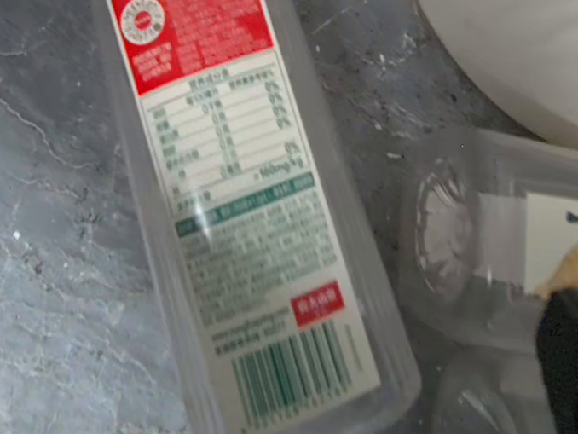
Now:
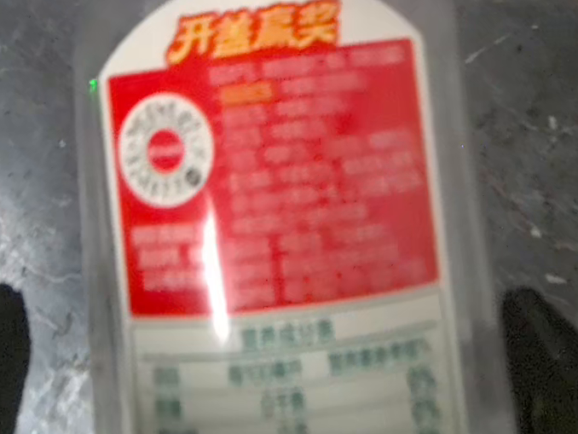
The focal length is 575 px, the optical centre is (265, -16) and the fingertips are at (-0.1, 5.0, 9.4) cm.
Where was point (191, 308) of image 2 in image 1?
[165, 80]
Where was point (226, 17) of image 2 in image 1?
out of view
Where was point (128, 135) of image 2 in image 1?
[124, 19]
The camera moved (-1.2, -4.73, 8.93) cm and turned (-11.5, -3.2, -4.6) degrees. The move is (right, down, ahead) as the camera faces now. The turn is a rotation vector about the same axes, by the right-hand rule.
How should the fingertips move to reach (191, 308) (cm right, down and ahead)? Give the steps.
Same point in image 1: (165, 80)
Lens distortion: small
Corrected for the turn = (165, 80) rotated by (11.5, 3.2, 4.6) degrees = (196, -43)
Shift in y = -43 − 308 = -351 px
Pixels from centre = -43 − (-16) = -27 px
Depth = (focal length × move down − pixels from centre × move ahead) ÷ shift = (575 × (-4.73) − (-27) × 8.93) ÷ (-351) = (-2719.75 − (-241.11)) ÷ (-351) = -2478.64 ÷ (-351) = 7.1 cm
Right of the camera ≈ -0.9 cm
Down from the camera ≈ 3.7 cm
From the fingertips = (right, down, depth) − fingertips = (-0.9, 3.7, 7.1) − (-0.1, 5.0, 9.4) = (-0.8, -1.3, -2.3) cm
Would the fingertips close on that exact spot? no
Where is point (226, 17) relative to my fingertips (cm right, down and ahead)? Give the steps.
Same point in image 1: out of view, so can't triangulate
Depth by eye ≈ 7.5 cm
Right of the camera = (x − centre x) × depth ÷ focal length = (226 − 265) × 7.5 ÷ 575 = -0.5 cm
Down from the camera = (y − centre y) × depth ÷ focal length = (17 − (-16)) × 7.5 ÷ 575 = 0.4 cm
From the fingertips = (right, down, depth) − fingertips = (-0.5, 0.4, 7.5) − (-0.1, 5.0, 9.4) = (-0.4, -4.6, -1.9) cm
Would the fingertips close on that exact spot? no
